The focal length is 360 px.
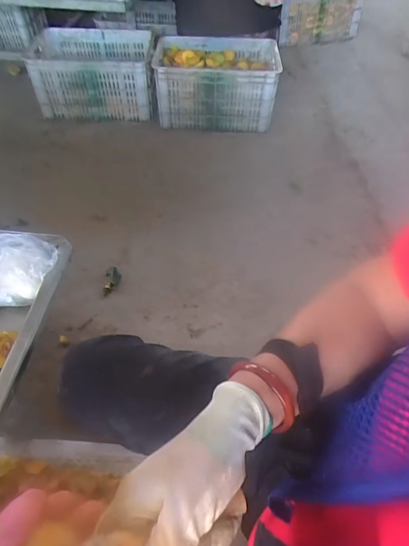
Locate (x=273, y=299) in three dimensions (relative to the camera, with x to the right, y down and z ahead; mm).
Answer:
(210, 80, 1082)

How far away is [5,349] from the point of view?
19.20 inches

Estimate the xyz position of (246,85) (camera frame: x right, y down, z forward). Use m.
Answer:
(0.176, -0.785, 1.488)

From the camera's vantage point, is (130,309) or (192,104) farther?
(192,104)

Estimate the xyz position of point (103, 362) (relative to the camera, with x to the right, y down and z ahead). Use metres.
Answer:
(-0.119, 0.106, 0.419)

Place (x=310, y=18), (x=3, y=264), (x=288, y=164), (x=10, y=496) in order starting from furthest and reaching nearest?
(x=310, y=18) > (x=288, y=164) > (x=10, y=496) > (x=3, y=264)

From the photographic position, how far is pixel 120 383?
1.323ft

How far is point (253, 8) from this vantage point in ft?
5.493

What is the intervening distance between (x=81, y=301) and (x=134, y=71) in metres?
1.051

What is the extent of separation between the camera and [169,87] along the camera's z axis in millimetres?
1482

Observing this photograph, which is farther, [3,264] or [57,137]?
[57,137]

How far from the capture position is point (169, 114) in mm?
1619

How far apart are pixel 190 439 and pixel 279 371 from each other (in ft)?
0.324

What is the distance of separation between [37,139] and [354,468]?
1.968 meters

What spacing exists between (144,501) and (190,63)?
1715 mm

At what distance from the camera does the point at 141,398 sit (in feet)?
1.315

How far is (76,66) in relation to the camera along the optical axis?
1.464 metres

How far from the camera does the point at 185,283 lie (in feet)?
3.653

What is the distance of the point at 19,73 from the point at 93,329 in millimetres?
1653

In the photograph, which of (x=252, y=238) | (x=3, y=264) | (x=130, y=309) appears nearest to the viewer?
(x=3, y=264)

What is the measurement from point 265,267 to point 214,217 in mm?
369

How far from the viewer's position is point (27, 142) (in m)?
1.818

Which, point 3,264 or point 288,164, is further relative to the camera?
point 288,164
